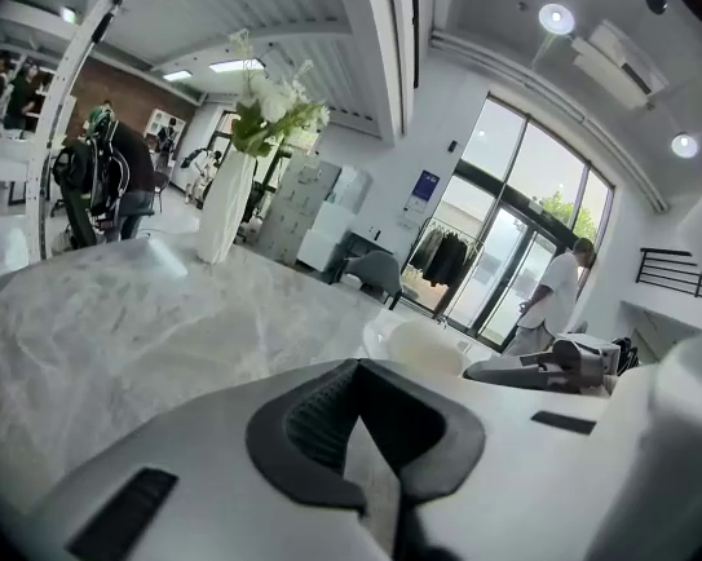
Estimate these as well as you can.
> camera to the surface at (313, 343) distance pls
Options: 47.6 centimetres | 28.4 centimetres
28.4 centimetres
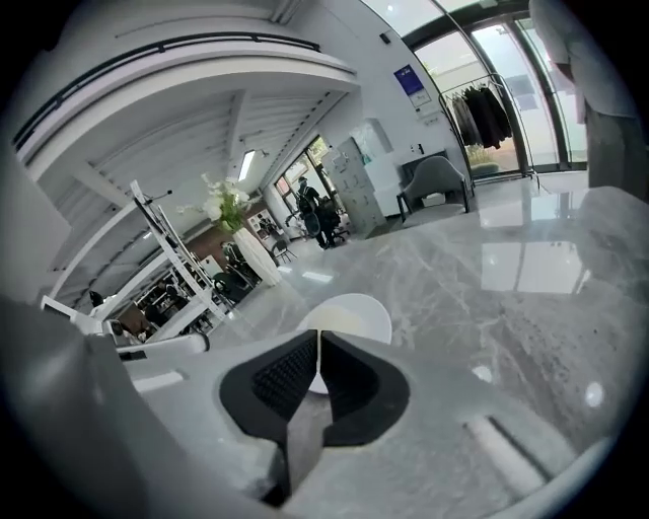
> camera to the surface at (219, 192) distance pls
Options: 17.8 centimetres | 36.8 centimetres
36.8 centimetres
